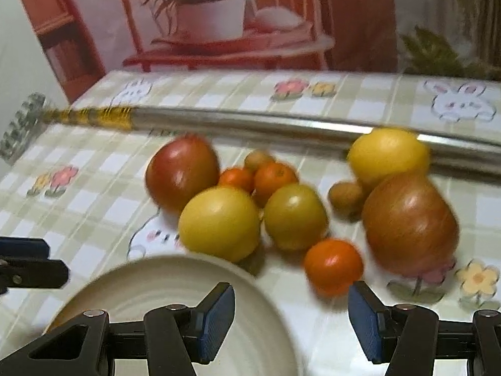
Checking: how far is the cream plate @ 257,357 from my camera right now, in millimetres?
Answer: 212mm
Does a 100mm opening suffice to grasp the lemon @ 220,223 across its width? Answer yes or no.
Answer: yes
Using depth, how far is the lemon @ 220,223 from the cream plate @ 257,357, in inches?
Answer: 3.5in
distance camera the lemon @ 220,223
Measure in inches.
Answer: 9.7in
